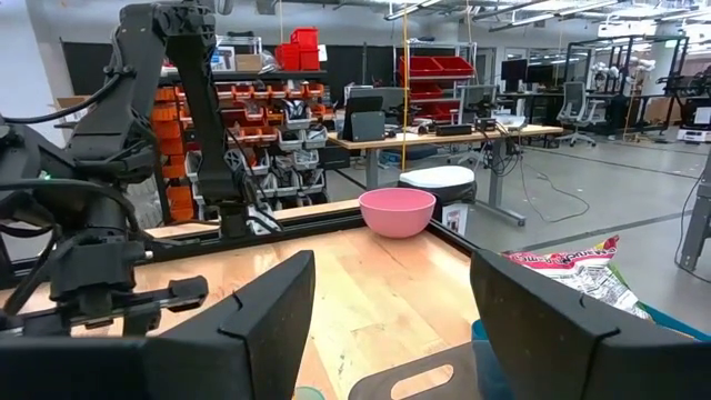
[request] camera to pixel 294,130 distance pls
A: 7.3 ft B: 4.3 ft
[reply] A
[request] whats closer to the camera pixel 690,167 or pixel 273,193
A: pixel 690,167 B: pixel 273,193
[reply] B
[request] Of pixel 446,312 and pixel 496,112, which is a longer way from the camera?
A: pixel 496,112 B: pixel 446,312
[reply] A
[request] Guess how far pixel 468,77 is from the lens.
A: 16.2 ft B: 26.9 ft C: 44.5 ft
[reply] A
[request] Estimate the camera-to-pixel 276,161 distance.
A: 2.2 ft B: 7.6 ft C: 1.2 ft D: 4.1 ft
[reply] B
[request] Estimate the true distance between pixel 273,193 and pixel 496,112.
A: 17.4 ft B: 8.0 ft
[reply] B
